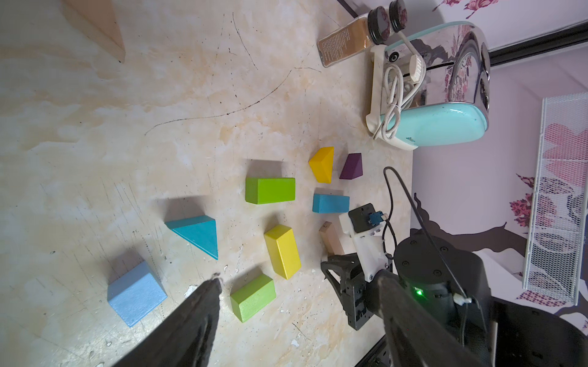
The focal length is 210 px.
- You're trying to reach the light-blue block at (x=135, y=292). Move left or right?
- left
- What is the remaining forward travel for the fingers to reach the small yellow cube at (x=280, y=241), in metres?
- roughly 0.140 m
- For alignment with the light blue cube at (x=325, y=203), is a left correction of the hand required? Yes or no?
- no
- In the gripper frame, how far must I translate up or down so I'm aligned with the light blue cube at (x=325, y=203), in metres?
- down: 0.110 m
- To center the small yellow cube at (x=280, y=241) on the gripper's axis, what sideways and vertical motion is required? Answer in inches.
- left: 0.8 in and down: 4.1 in
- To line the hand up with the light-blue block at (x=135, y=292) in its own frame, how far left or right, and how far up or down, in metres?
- left: 0.129 m and down: 0.065 m
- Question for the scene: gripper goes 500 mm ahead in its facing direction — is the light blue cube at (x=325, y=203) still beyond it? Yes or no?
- no
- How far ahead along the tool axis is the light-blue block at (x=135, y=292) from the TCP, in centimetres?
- roughly 4.6 cm
